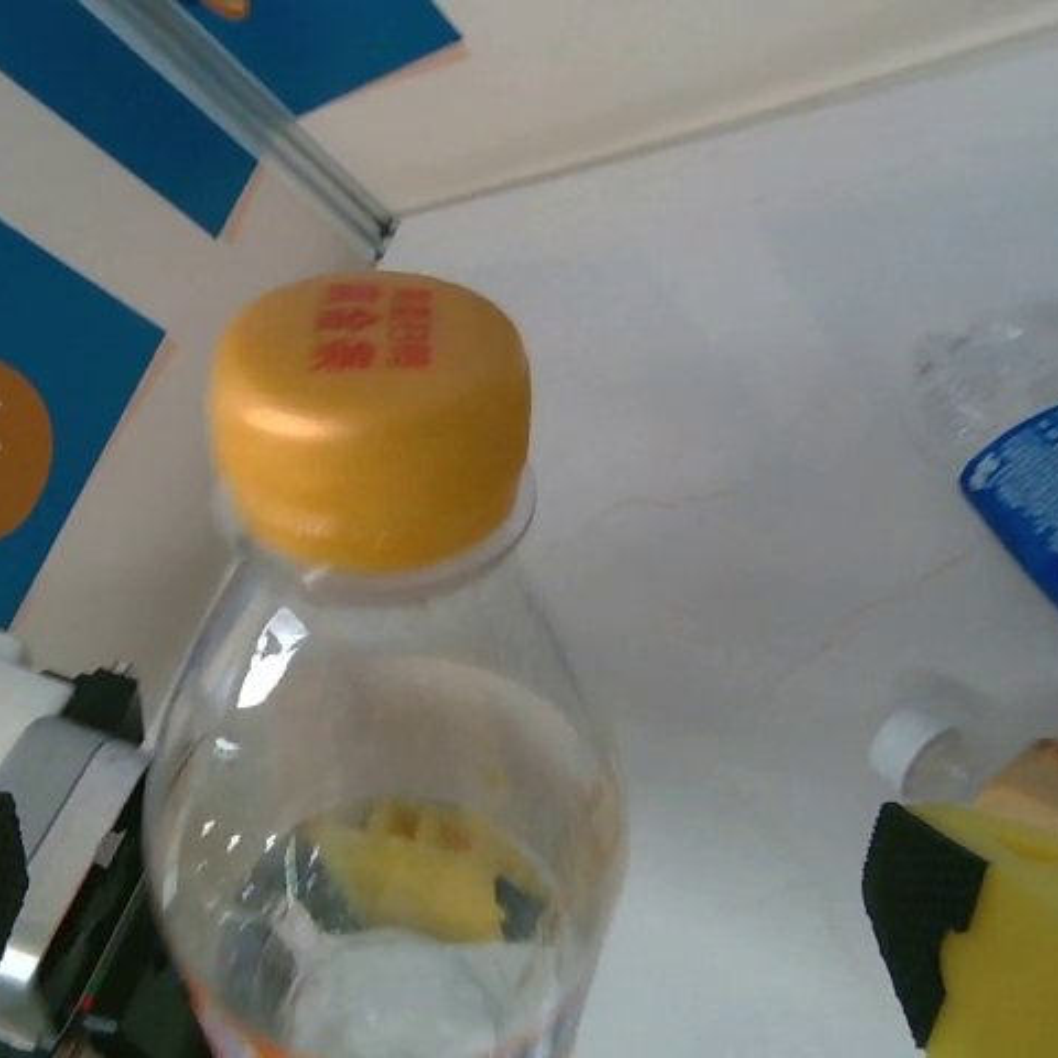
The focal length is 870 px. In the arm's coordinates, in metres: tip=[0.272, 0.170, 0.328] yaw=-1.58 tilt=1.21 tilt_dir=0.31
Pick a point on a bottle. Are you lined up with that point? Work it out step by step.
Bottle: at (1045, 446)
Where the gripper would land, going straight down: below the image
Gap right in the image: about 0.077 m
Gap up in the image: about 0.189 m
Image right, in the arm's axes = (cos(yaw), sin(yaw)) = (cos(-1.58), sin(-1.58)) = (-0.009, -1.000)
Image up, in the arm's axes = (-sin(yaw), cos(yaw)) = (1.000, -0.009)
Move = gap right * image right + gap up * image up = 0.077 * (-0.009, -1.000) + 0.189 * (1.000, -0.009) = (0.188, -0.079) m
Target = tip + move = (0.272, 0.170) + (0.188, -0.079) = (0.460, 0.091) m
Distance to move = sqrt(0.188^2 + (-0.079)^2) = 0.204 m
Lined up (within 0.02 m)? 0.204 >= 0.02, so no
